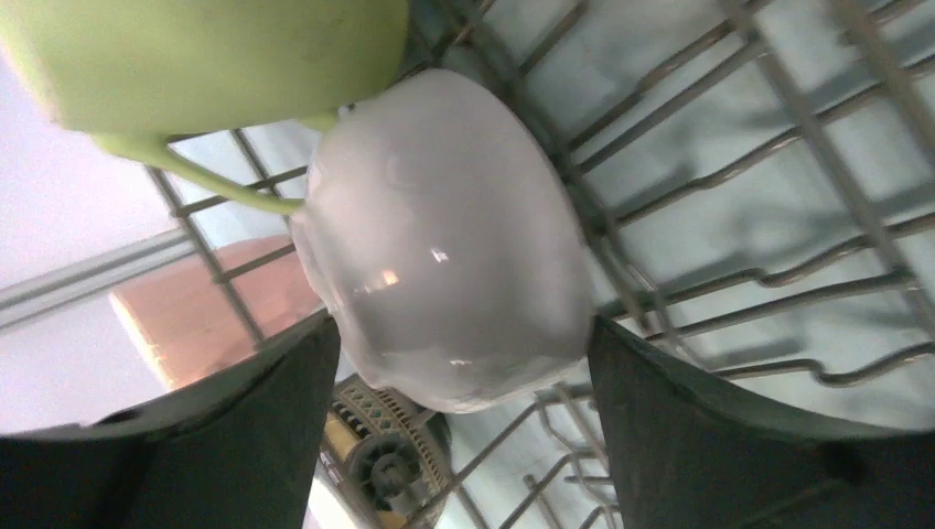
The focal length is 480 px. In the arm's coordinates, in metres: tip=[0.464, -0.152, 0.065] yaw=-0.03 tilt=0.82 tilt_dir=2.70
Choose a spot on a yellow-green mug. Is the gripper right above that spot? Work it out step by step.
Yellow-green mug: at (144, 72)
Where the gripper would land: (463, 321)
Gap right in the image: about -0.062 m
Gap up in the image: about 0.073 m
Image right, in the arm's axes = (cos(yaw), sin(yaw)) = (cos(-0.03), sin(-0.03)) = (1.000, -0.030)
Image up, in the arm's axes = (-sin(yaw), cos(yaw)) = (0.030, 1.000)
Move = gap right * image right + gap up * image up = -0.062 * (1.000, -0.030) + 0.073 * (0.030, 1.000) = (-0.060, 0.075) m
Goal = tip + move = (0.464, -0.152) + (-0.060, 0.075) = (0.404, -0.077) m
Length of the move = sqrt((-0.060)^2 + 0.075^2) = 0.096 m
Lined up (within 0.02 m)? 0.096 >= 0.02, so no
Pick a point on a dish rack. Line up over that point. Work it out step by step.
Dish rack: at (644, 303)
Where the gripper would land: (463, 321)
Gap right in the image: about 0.037 m
Gap up in the image: about 0.000 m
Image right, in the arm's axes = (cos(yaw), sin(yaw)) = (cos(-0.03), sin(-0.03)) = (1.000, -0.030)
Image up, in the arm's axes = (-sin(yaw), cos(yaw)) = (0.030, 1.000)
Move = gap right * image right + gap up * image up = 0.037 * (1.000, -0.030) + 0.000 * (0.030, 1.000) = (0.037, -0.001) m
Goal = tip + move = (0.464, -0.152) + (0.037, -0.001) = (0.501, -0.153) m
Length of the move = sqrt(0.037^2 + (-0.001)^2) = 0.037 m
Lined up to begin with (within 0.02 m)? 0.037 >= 0.02, so no
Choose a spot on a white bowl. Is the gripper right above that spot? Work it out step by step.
White bowl: at (437, 234)
Where the gripper would land: (463, 321)
Gap right in the image: about 0.004 m
Gap up in the image: about 0.038 m
Image right, in the arm's axes = (cos(yaw), sin(yaw)) = (cos(-0.03), sin(-0.03)) = (1.000, -0.030)
Image up, in the arm's axes = (-sin(yaw), cos(yaw)) = (0.030, 1.000)
Move = gap right * image right + gap up * image up = 0.004 * (1.000, -0.030) + 0.038 * (0.030, 1.000) = (0.005, 0.038) m
Goal = tip + move = (0.464, -0.152) + (0.005, 0.038) = (0.469, -0.114) m
Length of the move = sqrt(0.005^2 + 0.038^2) = 0.038 m
Lined up (within 0.02 m)? 0.038 >= 0.02, so no
